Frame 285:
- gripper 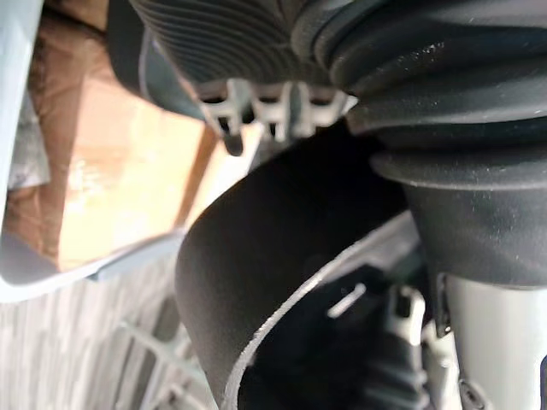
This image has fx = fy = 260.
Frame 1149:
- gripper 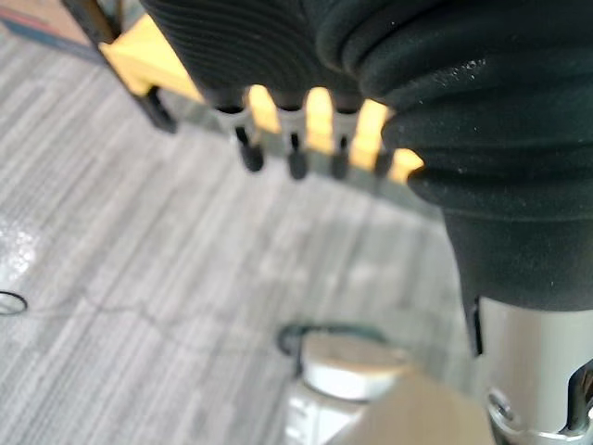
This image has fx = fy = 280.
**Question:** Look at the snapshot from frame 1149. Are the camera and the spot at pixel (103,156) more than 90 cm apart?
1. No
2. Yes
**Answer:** 1.

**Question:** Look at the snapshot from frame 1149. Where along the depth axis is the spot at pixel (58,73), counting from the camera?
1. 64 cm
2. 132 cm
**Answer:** 1.

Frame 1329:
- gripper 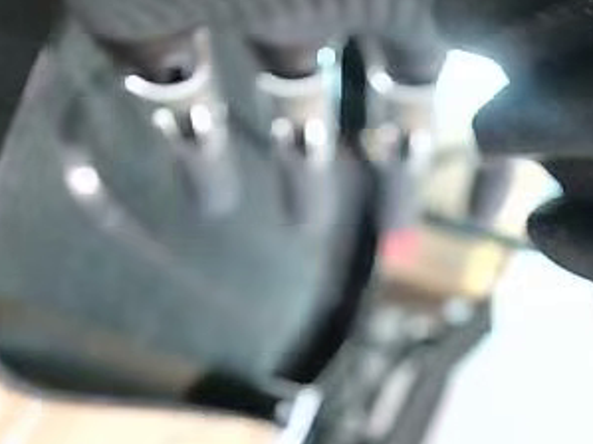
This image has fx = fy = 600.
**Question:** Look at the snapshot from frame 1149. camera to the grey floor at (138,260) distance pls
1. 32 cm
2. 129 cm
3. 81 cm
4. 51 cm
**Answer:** 4.

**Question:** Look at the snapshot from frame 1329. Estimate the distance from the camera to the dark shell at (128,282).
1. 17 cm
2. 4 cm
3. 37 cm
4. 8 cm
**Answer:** 1.

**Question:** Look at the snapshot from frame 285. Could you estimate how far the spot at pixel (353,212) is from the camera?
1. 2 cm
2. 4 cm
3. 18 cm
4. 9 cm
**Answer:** 4.

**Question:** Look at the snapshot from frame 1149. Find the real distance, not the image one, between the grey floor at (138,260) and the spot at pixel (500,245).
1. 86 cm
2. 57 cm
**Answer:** 2.

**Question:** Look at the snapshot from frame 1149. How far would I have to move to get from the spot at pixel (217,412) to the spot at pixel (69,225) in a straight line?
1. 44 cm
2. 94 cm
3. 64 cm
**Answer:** 1.

